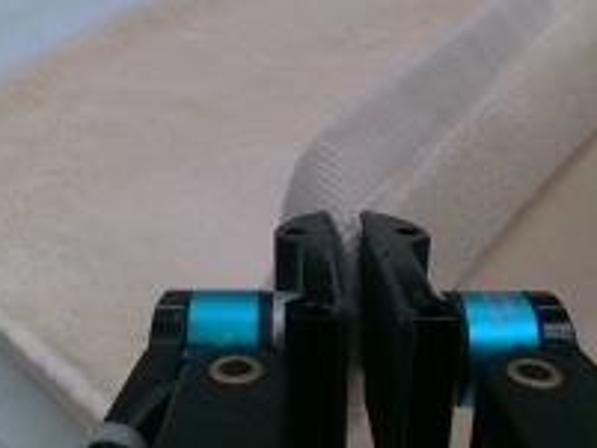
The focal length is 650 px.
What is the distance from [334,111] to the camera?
0.30m

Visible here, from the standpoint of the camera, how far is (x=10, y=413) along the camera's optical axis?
0.20 meters

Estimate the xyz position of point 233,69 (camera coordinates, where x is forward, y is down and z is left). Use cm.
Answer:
(32.6, -7.8, 3.3)

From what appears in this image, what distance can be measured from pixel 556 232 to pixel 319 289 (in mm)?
184

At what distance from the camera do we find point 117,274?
0.764 feet

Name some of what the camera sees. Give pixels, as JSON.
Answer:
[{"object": "ridge", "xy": [545, 45]}]

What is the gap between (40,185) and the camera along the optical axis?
26.7 centimetres

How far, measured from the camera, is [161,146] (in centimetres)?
28.4

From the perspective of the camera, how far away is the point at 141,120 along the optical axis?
0.30m

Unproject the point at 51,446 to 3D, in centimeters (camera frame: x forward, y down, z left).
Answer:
(18.8, 6.6, 7.3)

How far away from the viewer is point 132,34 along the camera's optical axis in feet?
1.16

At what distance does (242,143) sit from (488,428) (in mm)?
226

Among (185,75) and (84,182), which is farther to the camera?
(185,75)

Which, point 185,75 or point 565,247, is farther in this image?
point 185,75

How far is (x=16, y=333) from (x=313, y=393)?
0.16 metres

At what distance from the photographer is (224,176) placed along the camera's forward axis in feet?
0.89

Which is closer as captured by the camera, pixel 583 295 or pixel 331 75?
pixel 583 295

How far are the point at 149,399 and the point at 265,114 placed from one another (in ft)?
0.78
